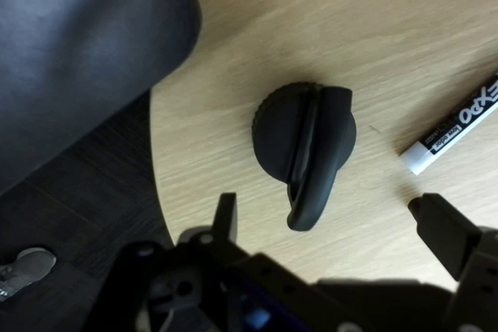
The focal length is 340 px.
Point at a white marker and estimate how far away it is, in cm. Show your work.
Location: (491, 95)
Edge pixels: (472, 93), (490, 113)
Span in pixels = √((490 - 472)² + (113 - 93)²) = 27 px
Actual span ≈ 1.8 cm
Distance = focal length × actual span / span in pixels = 340 × 1.8 / 27 = 22.7 cm
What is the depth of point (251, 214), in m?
0.27
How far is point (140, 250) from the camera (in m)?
0.11
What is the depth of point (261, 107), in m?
0.22
